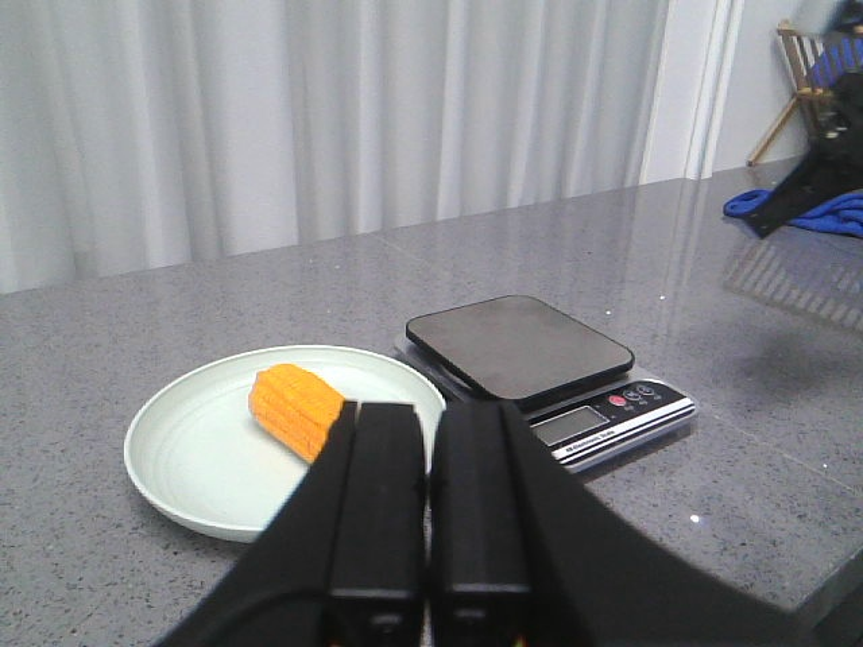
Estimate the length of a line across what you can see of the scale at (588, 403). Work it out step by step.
True size ≈ 19.8 cm
Opposite edges: (436, 312), (650, 440)
Size in pixels = √((650 − 436)² + (440 − 312)²) = 249 px
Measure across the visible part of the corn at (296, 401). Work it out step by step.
True size ≈ 4.5 cm
Opposite edges: (273, 434), (316, 376)
Size in pixels = √((316 − 273)² + (434 − 376)²) = 72 px
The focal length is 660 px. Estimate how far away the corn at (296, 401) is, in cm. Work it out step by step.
Distance = focal length × true size ÷ size in pixels = 660 × 4.5 ÷ 72 = 41.2 cm
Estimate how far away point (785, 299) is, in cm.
70.4
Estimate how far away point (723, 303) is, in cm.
69.2
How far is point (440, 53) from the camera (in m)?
0.866
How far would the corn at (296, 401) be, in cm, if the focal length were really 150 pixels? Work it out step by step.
Distance = focal length × true size ÷ size in pixels = 150 × 4.5 ÷ 72 = 9.4 cm
